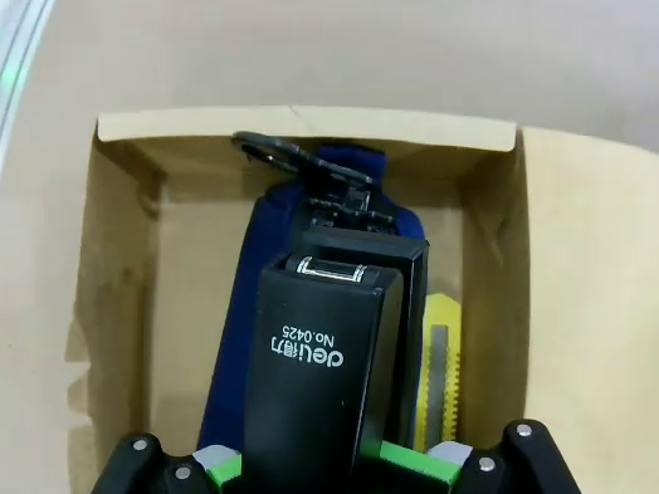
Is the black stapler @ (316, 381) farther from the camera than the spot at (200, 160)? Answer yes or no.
no
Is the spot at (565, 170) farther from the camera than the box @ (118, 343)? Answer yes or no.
no
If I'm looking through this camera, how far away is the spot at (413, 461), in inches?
4.4 inches.
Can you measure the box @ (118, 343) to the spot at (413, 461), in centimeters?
It comes to 15.7 centimeters.
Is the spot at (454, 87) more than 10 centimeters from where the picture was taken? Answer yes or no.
yes
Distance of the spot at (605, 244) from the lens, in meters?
Depth: 0.168 meters.
